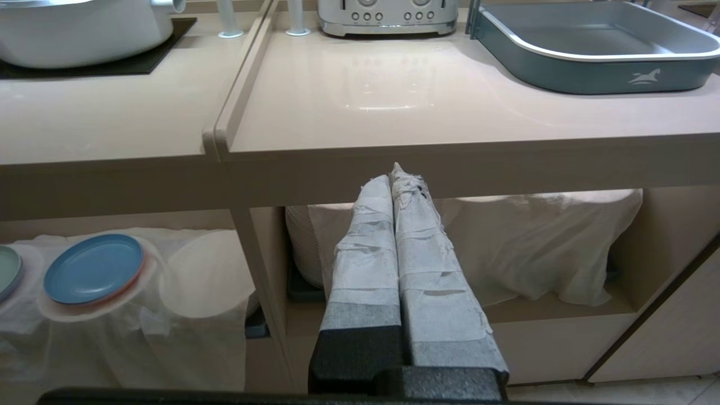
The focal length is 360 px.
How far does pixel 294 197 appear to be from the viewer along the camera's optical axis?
0.511 metres

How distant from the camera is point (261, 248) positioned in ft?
1.988

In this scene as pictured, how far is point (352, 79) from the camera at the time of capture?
2.029 ft

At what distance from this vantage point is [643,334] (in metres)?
0.869

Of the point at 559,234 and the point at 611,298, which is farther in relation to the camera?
the point at 611,298

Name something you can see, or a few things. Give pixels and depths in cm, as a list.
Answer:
- blue plate (93, 268): 82.3 cm

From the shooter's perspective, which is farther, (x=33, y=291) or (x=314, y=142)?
(x=33, y=291)

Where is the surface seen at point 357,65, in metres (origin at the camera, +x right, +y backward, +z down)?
(-0.005, -0.662, -0.257)

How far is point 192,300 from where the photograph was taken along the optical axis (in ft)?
2.527

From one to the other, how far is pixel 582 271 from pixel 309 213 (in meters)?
0.613

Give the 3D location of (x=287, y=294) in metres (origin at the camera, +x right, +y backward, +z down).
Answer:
(-0.165, -0.823, 0.204)

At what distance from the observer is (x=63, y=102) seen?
1.826ft

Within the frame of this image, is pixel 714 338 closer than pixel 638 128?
No

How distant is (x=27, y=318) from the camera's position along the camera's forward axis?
0.745m

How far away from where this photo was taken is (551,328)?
829 millimetres

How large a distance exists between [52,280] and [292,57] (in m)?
0.708

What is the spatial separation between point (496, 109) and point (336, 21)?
1.375 ft

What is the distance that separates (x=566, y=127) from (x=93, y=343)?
960mm
